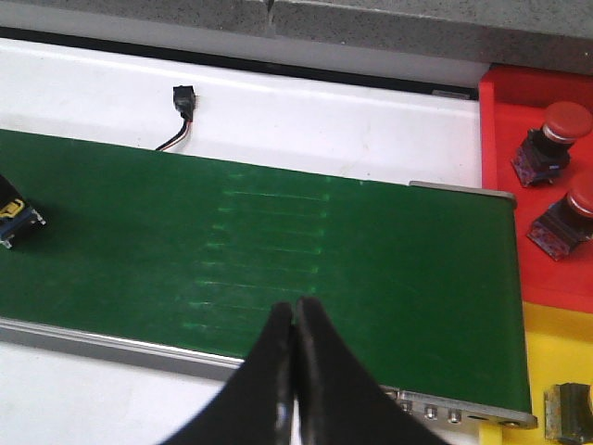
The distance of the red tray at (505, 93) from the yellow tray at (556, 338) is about 0.245 m.
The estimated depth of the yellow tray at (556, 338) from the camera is 0.344 m.
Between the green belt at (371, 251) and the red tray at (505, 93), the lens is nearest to the green belt.
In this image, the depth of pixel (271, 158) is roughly 0.445 m.
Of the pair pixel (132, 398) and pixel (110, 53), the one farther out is pixel (110, 53).
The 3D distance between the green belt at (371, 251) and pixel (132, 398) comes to 0.200 m.
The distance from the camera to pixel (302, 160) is 0.443 m.
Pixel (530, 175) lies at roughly 0.406 m from the camera.
